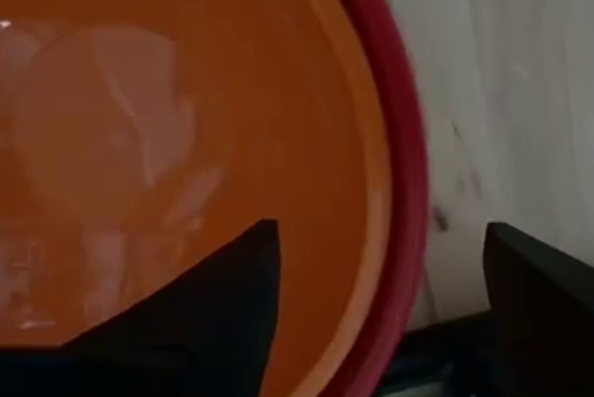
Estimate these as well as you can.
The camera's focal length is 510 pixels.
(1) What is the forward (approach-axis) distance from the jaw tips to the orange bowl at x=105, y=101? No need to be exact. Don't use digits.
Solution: Eleven centimetres.
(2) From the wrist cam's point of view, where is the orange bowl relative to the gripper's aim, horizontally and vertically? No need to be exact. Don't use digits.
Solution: Left: ten centimetres and up: zero centimetres.
